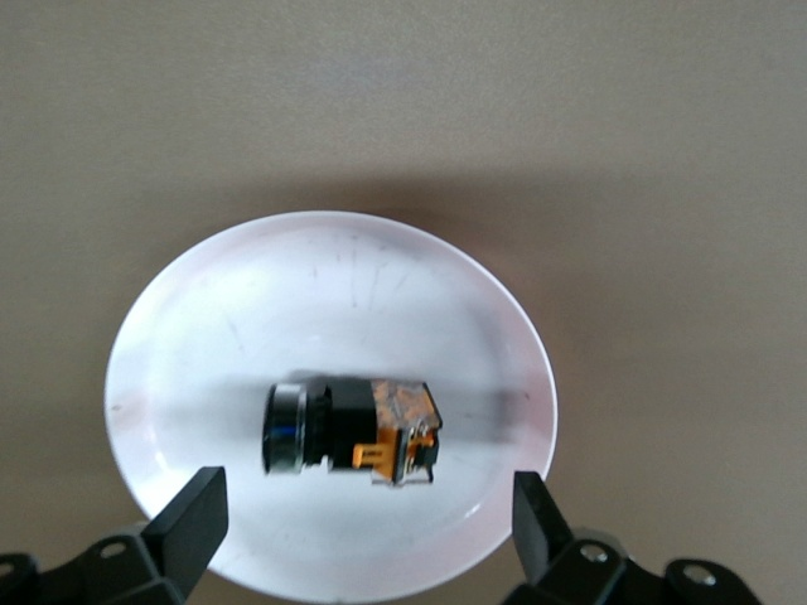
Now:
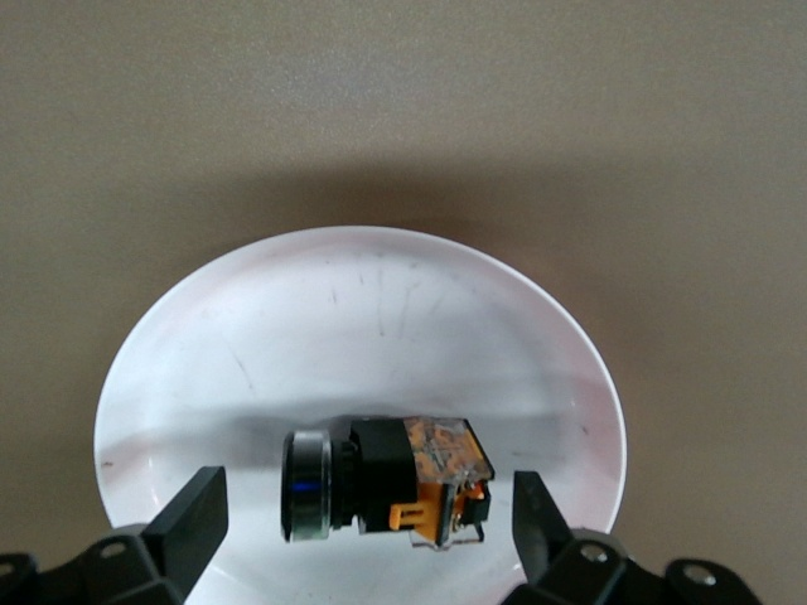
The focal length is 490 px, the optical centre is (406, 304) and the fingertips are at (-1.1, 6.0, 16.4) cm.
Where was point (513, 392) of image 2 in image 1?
[467, 363]
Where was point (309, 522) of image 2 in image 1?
[285, 456]
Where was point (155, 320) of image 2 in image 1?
[160, 287]
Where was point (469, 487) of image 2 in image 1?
[421, 434]
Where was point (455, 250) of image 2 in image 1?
[421, 237]
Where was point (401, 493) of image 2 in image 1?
[363, 436]
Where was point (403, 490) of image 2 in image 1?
[365, 433]
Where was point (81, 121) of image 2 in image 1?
[106, 115]
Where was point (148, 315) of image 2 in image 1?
[155, 281]
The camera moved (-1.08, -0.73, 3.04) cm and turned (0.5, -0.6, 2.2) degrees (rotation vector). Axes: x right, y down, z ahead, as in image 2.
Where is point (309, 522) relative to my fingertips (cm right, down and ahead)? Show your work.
In image 1: (285, 456)
Lens distortion: small
Without the rotation = (285, 456) rotated by (-0.5, 0.6, -2.2) degrees = (296, 465)
Disparity in y = 465 - 522 = -57 px
Pixels from centre = 465 - 304 = 161 px
Depth = (focal length * move down - pixels from centre * move ahead) / disparity = (490 * (-0.73) - 161 * 3.04) / (-57) = (-357.7 - 489.44) / (-57) = -847.14 / (-57) = 14.9 cm
Right of the camera = (x - centre x) * depth / focal length = (309 - 406) * 14.9 / 490 = -2.9 cm
Down from the camera = (y - centre y) * depth / focal length = (522 - 304) * 14.9 / 490 = 6.6 cm
From the fingertips = (right, down, depth) - fingertips = (-2.9, 6.6, 14.9) - (-1.1, 6.0, 16.4) = (-1.8, 0.6, -1.5) cm
Between the fingers? yes
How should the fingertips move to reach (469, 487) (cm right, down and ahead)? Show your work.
In image 1: (421, 434)
Lens distortion: small
Without the rotation = (421, 434) rotated by (-0.5, 0.6, -2.2) degrees = (431, 438)
Disparity in y = 438 - 487 = -49 px
Pixels from centre = 438 - 304 = 134 px
Depth = (focal length * move down - pixels from centre * move ahead) / disparity = (490 * (-0.73) - 134 * 3.04) / (-49) = (-357.7 - 407.36) / (-49) = -765.06 / (-49) = 15.6 cm
Right of the camera = (x - centre x) * depth / focal length = (469 - 406) * 15.6 / 490 = 2.0 cm
Down from the camera = (y - centre y) * depth / focal length = (487 - 304) * 15.6 / 490 = 5.8 cm
From the fingertips = (right, down, depth) - fingertips = (2.0, 5.8, 15.6) - (-1.1, 6.0, 16.4) = (3.1, -0.2, -0.8) cm
Between the fingers? maybe
